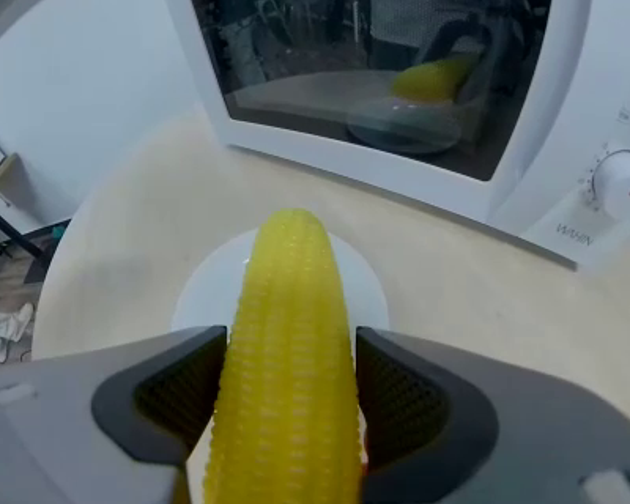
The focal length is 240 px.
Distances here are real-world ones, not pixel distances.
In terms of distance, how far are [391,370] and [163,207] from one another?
28.5 cm

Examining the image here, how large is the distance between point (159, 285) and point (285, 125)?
7.74 inches

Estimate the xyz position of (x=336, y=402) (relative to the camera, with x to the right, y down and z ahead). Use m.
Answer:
(0.008, 0.051, 0.075)

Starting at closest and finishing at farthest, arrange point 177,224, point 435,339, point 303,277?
point 303,277
point 435,339
point 177,224

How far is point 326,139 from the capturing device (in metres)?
0.200

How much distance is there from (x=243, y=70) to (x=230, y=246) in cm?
16.9

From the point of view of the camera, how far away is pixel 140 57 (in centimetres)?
54.2

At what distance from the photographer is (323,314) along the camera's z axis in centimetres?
9.1

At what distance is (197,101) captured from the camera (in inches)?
16.89

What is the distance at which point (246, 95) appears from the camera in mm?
203

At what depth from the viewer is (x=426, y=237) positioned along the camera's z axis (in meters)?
0.197

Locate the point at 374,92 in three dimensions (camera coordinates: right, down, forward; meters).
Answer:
(0.045, -0.113, 0.146)

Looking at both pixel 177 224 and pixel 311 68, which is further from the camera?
pixel 177 224

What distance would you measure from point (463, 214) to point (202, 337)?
20.3cm

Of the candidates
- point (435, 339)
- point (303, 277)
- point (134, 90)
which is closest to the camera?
point (303, 277)

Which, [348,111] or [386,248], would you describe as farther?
[386,248]

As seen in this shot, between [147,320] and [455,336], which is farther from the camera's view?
[147,320]

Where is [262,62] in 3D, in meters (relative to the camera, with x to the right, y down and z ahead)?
(-0.044, -0.165, 0.164)

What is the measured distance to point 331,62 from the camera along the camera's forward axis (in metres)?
0.141

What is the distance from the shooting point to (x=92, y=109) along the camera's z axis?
62.2cm

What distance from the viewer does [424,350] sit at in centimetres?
7.2

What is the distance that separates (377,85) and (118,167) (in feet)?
1.391

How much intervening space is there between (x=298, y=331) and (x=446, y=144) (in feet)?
0.516
